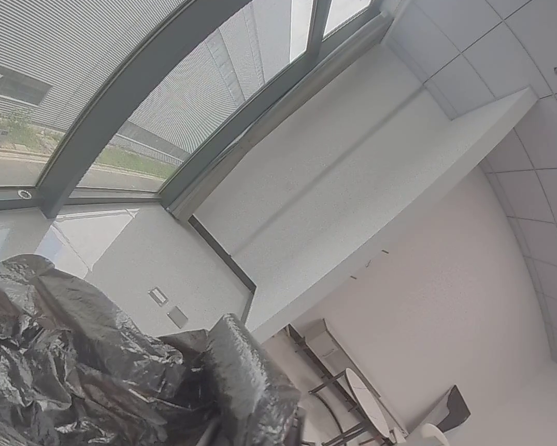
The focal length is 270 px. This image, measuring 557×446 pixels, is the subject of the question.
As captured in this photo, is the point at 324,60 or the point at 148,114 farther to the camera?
the point at 324,60

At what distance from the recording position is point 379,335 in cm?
278.2

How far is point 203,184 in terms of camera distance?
2.548m

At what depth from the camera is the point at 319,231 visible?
9.404 ft

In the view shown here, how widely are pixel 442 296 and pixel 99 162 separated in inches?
134.51

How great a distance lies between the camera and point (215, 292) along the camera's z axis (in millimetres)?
2123

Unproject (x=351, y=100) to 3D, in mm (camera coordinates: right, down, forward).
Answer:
(786, -1298, 2796)

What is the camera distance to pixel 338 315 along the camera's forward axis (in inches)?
109.59

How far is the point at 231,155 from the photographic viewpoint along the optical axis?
8.388 ft

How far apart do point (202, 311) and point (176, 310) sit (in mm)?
274

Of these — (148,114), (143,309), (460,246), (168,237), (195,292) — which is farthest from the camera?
(460,246)

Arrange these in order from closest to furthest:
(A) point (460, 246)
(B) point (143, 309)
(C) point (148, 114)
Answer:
(B) point (143, 309), (C) point (148, 114), (A) point (460, 246)

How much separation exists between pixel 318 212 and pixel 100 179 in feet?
6.868

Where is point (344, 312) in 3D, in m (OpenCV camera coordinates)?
(0.736, 0.936, 2.781)

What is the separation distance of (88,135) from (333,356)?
291.7 cm

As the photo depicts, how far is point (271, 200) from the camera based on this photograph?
2874 mm

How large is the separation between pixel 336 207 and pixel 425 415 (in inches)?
118.17

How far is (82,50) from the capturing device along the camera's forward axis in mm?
774

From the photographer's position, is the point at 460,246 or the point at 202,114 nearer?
the point at 202,114

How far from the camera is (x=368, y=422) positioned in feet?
5.316

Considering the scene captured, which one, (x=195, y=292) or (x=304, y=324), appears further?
(x=304, y=324)

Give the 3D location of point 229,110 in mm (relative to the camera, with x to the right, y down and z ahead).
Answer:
(-407, -1009, 2321)

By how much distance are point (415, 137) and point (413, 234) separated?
1.033m
